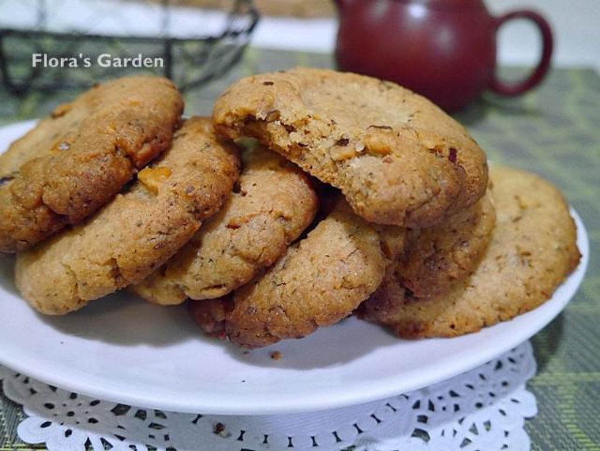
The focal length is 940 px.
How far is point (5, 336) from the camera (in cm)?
20.8
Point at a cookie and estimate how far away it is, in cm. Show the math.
Pixel: (361, 142)
Endpoints: (224, 91), (483, 190)
Apparent size = √((483 - 224)² + (190 - 91)²) = 277 px
Actual size ≈ 6.3 cm
Distance = focal length · actual size / apparent size = 940 · 6.3 / 277 = 21.4 cm
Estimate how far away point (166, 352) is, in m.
0.217
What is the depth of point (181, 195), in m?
0.208
